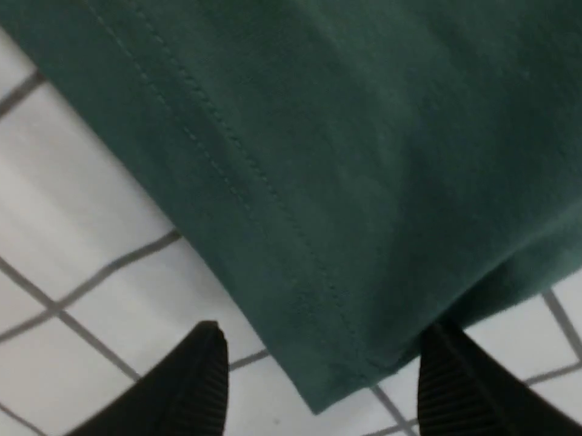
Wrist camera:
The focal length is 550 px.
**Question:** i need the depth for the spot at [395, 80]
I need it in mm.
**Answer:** Roughly 98 mm.

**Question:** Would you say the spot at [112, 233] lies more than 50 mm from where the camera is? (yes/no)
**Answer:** Yes.

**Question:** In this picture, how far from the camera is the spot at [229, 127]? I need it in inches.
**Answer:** Roughly 4.1 in.

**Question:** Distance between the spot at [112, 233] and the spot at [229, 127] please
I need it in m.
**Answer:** Roughly 0.035 m.

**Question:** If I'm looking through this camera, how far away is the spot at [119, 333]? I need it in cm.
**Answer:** Roughly 13.2 cm.

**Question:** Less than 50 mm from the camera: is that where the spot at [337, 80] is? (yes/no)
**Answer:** No.

